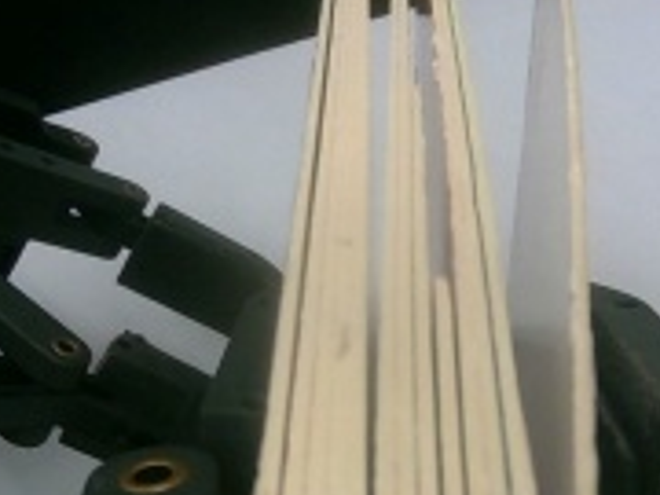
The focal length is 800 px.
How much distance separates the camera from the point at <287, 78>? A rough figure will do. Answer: 16 in
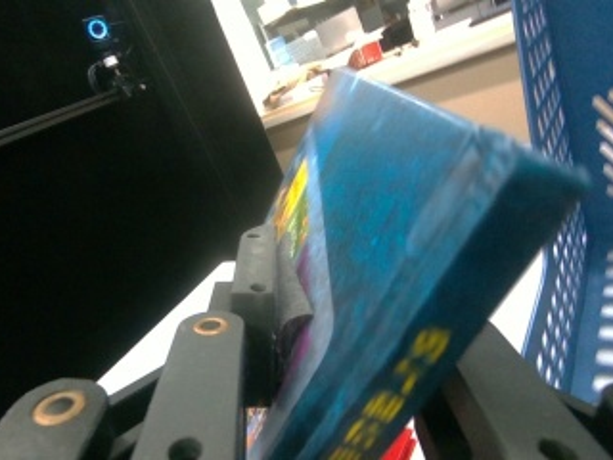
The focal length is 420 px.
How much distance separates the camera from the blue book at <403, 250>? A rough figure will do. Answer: 2 in
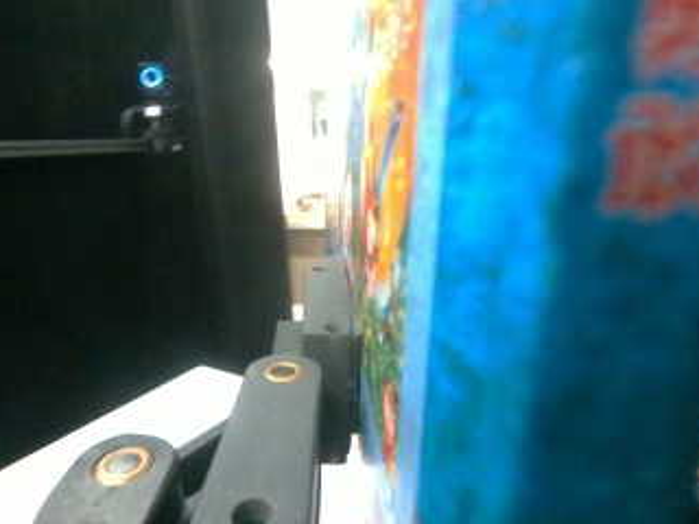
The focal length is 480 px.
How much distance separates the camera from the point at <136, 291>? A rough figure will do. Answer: 56 in
